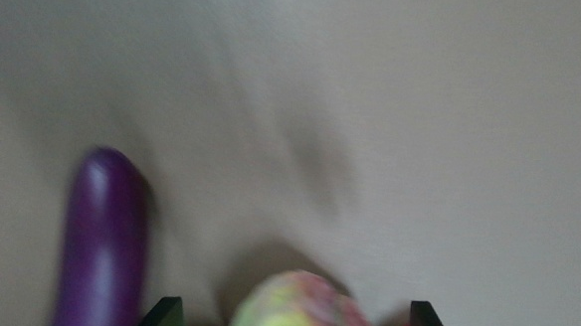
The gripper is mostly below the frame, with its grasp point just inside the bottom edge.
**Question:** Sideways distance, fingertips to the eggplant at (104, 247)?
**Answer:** 3.3 inches left.

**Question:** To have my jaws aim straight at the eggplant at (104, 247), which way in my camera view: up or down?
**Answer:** Up.

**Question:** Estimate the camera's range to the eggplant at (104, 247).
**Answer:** ~6.5 inches.

